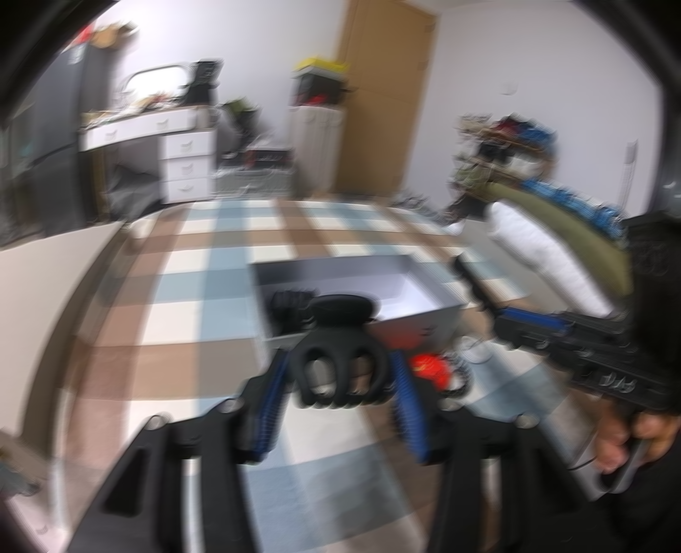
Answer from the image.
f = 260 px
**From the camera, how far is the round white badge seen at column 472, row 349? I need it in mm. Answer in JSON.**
{"value_mm": 270}

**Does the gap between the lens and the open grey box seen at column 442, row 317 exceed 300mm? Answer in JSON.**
{"value": false}

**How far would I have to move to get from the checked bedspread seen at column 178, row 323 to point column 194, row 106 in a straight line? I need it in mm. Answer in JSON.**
{"value_mm": 1592}

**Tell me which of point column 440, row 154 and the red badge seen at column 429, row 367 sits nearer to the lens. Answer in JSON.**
{"value": "red badge seen at column 429, row 367"}

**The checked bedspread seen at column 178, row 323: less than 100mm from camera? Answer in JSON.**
{"value": false}

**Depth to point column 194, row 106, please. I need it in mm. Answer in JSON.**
{"value_mm": 1092}

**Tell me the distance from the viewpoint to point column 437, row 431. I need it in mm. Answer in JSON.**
{"value_mm": 68}

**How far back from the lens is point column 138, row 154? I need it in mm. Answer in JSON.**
{"value_mm": 1375}

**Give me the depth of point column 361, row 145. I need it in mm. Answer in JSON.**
{"value_mm": 2076}

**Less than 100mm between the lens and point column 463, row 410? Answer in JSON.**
{"value": true}

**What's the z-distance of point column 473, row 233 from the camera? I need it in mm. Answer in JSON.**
{"value_mm": 548}

